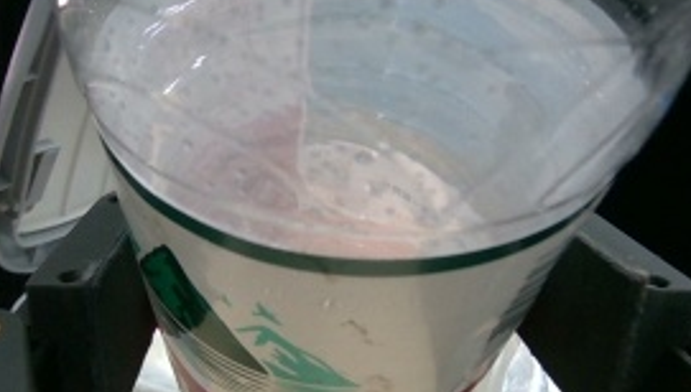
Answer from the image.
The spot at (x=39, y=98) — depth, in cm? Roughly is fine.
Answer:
17 cm
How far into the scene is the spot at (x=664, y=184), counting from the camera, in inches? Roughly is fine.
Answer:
49 in
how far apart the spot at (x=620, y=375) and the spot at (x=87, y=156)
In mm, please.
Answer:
228 mm
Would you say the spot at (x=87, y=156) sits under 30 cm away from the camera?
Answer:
yes
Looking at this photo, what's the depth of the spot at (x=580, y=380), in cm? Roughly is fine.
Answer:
9 cm
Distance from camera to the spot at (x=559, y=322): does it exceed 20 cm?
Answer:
no
